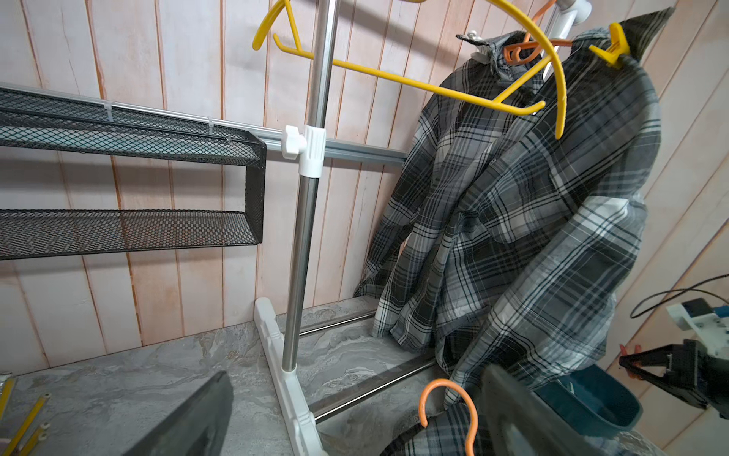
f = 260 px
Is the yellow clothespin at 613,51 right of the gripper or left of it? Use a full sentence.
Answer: The lateral correction needed for the yellow clothespin at 613,51 is to the right.
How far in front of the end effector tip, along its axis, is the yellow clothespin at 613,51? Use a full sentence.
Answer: The forward offset of the yellow clothespin at 613,51 from the gripper's fingertips along the approach axis is 9.9 in.
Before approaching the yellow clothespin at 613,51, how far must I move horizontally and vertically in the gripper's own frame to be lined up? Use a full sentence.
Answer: The in-plane displacement from the gripper axis to the yellow clothespin at 613,51 amounts to 10.4 in right and 5.0 in up.
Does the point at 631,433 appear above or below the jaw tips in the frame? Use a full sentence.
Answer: The point at 631,433 appears below the jaw tips in the frame.
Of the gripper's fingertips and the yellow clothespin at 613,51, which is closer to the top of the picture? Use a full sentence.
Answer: The yellow clothespin at 613,51 is closer to the top edge than the gripper's fingertips.
